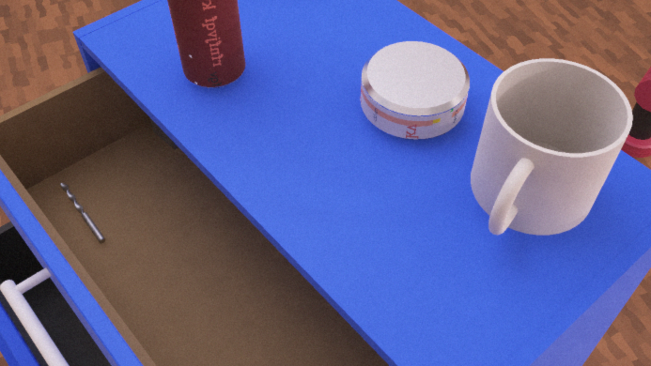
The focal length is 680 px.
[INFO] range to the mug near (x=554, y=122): 51 centimeters
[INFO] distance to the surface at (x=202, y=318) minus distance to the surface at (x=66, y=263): 9 centimeters
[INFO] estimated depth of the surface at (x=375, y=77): 53 centimeters
